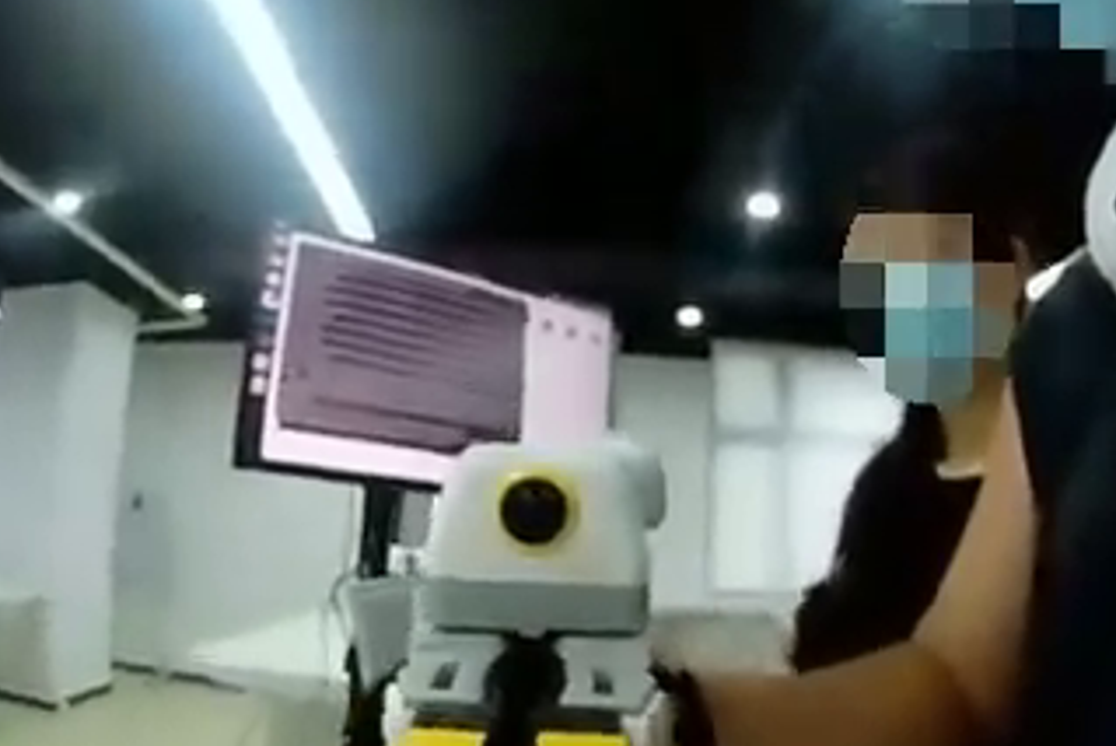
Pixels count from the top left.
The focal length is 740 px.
[request] Tell me the width of the monitor at pixel (390, 365) in the real world. (in m)
[reply] around 0.323 metres
[request] Give the depth of the monitor at pixel (390, 365) relative to the camera. (in m)
[reply] around 1.015 metres
